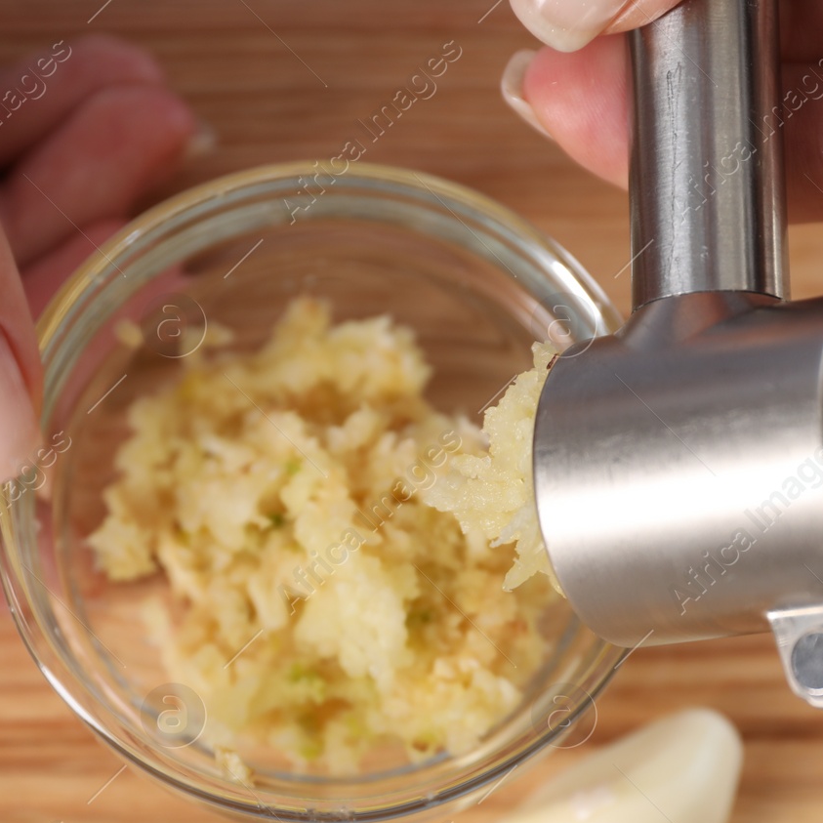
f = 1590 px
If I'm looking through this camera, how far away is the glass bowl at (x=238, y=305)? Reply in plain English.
Approximately 211 millimeters.

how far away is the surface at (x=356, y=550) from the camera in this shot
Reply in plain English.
The camera is 184 millimeters from the surface at (x=356, y=550).

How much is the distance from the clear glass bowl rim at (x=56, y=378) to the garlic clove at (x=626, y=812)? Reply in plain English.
Straight line: 90 millimeters.

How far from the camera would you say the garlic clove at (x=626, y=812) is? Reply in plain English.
The depth is 201 millimeters.

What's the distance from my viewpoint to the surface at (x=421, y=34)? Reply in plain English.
Roughly 216 millimeters from the viewpoint.

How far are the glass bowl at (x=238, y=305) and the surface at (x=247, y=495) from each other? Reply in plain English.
They're about 34 millimeters apart.

